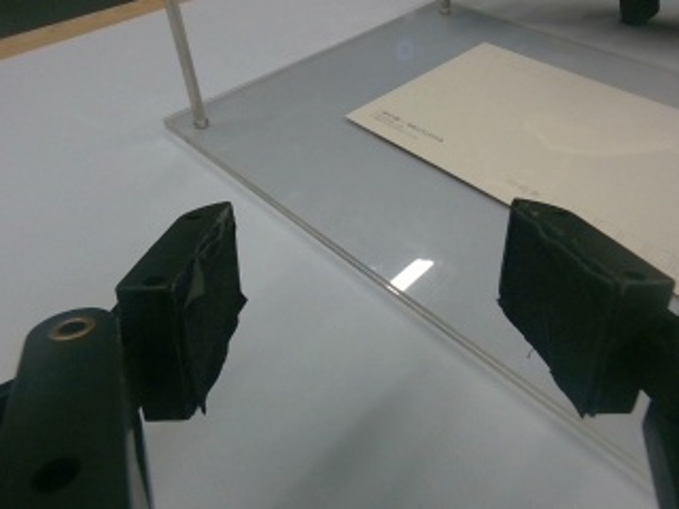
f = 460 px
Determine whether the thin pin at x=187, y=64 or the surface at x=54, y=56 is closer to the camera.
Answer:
The thin pin at x=187, y=64.
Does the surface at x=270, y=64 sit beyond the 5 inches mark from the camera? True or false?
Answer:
True.
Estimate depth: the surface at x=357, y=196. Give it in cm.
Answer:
20.9 centimeters.
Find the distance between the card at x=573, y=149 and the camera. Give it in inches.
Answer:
9.1 inches.
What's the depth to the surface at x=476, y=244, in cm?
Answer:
18.7 centimeters.
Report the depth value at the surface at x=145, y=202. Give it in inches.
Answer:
8.2 inches.
